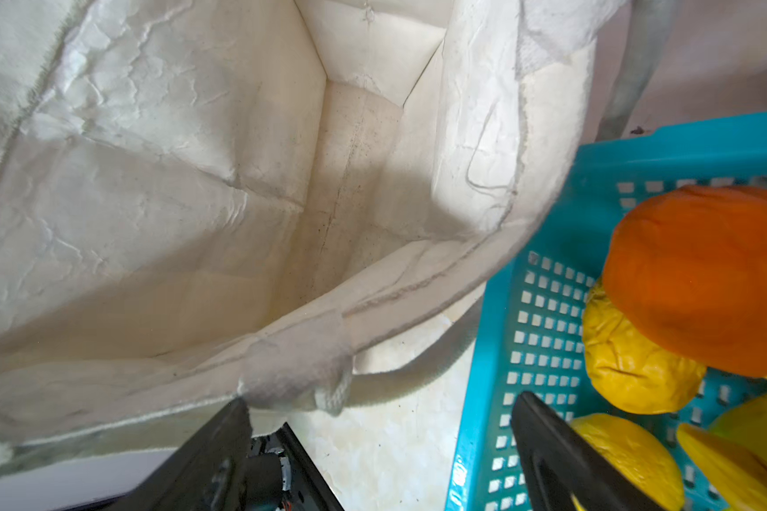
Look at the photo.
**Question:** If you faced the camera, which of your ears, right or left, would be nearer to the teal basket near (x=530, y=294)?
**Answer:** left

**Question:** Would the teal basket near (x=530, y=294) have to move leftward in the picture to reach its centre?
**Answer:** yes

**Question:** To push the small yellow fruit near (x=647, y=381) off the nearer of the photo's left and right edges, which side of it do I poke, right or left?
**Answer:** left

